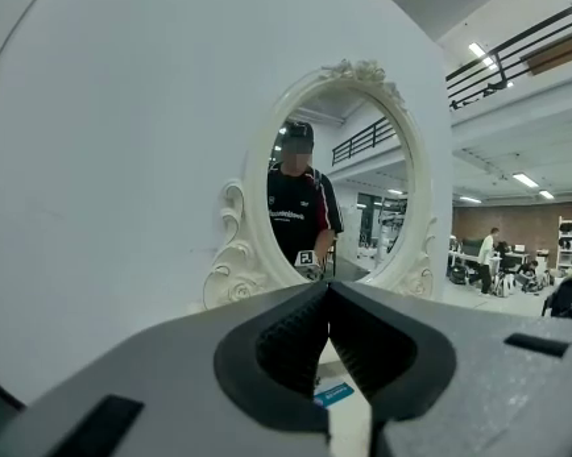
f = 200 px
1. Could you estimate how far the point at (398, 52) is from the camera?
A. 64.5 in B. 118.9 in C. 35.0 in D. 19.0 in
D
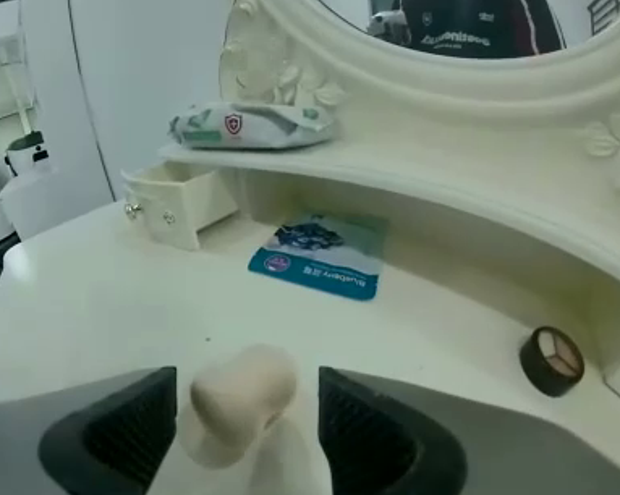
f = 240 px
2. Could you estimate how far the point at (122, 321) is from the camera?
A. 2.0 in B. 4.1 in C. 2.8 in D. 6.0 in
D
